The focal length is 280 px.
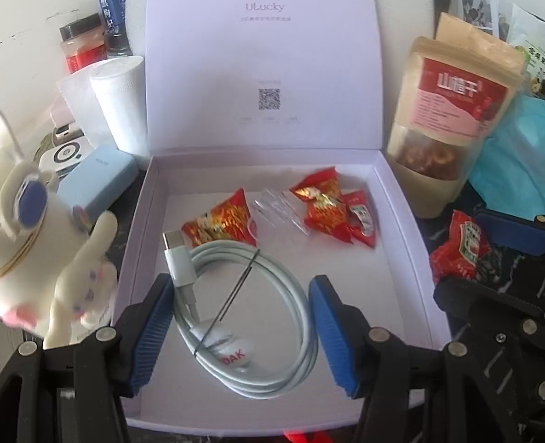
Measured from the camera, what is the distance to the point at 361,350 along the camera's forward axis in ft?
0.219

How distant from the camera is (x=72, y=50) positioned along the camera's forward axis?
0.241 meters

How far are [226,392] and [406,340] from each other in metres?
0.147

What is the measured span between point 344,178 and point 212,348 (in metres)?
0.223

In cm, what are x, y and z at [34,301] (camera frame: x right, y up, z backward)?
(-12.9, -4.8, -11.1)

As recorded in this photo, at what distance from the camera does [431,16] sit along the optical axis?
0.219m

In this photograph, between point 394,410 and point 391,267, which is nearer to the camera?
point 394,410

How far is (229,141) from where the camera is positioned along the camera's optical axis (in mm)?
238

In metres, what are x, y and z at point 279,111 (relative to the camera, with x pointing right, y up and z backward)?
(0.007, 0.095, -0.232)

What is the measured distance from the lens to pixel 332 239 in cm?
25.5

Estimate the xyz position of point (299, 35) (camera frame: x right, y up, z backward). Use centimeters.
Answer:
(2.8, 16.1, -20.9)

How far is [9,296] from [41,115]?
36.8 centimetres

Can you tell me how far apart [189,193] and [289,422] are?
0.228 metres

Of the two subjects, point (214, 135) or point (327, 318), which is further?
point (214, 135)

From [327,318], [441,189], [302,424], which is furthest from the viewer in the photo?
[441,189]

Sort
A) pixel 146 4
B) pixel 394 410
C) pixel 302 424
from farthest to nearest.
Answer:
pixel 146 4, pixel 302 424, pixel 394 410

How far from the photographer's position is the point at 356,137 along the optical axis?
0.249 metres

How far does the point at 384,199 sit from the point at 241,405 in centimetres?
21.1

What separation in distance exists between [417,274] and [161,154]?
24.0cm

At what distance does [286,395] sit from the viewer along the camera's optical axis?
177 millimetres

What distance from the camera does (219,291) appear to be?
0.221m

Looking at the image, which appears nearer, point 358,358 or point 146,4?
point 358,358

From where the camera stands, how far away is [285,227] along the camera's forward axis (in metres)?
0.261
